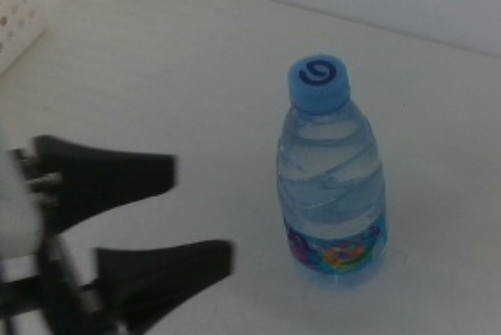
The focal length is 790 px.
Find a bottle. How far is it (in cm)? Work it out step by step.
Pixel: (330, 163)
Edge pixels: (276, 178), (381, 165)
Apparent size = sqrt((381 - 276)^2 + (178 - 165)^2) = 106 px
True size: about 6.1 cm
Depth = focal length * true size / apparent size = 790 * 6.1 / 106 = 45.5 cm
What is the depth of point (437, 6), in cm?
66.2
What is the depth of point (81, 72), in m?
0.682
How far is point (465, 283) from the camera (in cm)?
52.5
